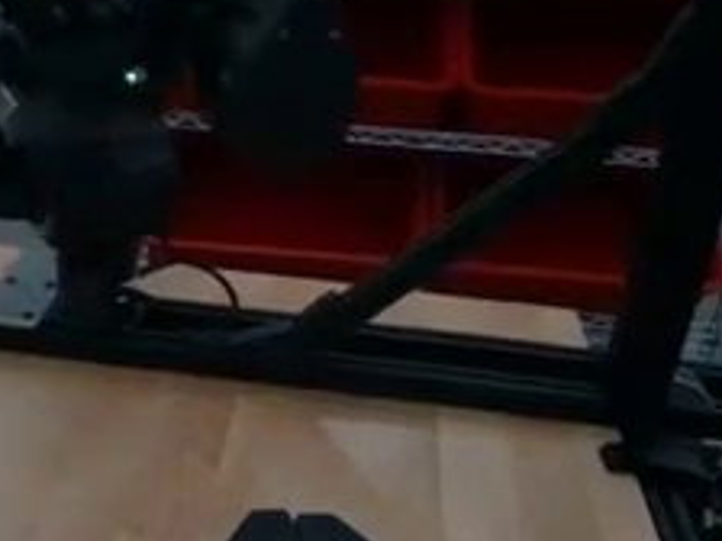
**How much distance separates the camera from the spot at pixel (59, 391)?**
Roughly 0.674 m from the viewpoint.

**What distance separates the spot at pixel (59, 391) from the spot at pixel (472, 59)?**
approx 1.374 m

**How far from the camera would you say the spot at pixel (694, 24) is?**
Approximately 0.583 m.

